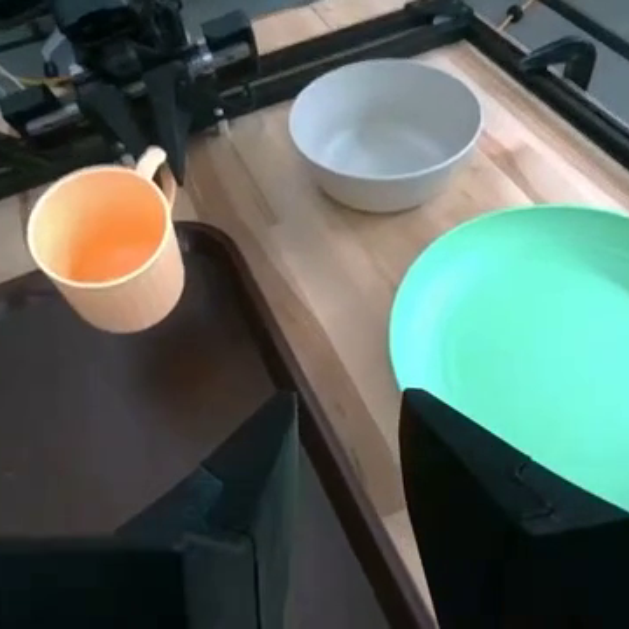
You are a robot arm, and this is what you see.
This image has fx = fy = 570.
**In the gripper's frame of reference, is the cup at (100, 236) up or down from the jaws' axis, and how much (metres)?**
down by 0.031 metres

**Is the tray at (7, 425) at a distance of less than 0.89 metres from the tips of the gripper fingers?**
yes

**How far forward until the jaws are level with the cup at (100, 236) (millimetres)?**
293 millimetres

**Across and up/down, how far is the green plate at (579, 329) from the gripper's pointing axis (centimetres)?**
right by 20.3 centimetres and down by 9.9 centimetres

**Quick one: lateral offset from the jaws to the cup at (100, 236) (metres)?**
left by 0.144 metres

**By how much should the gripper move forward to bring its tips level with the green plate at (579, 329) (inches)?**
11.4 inches

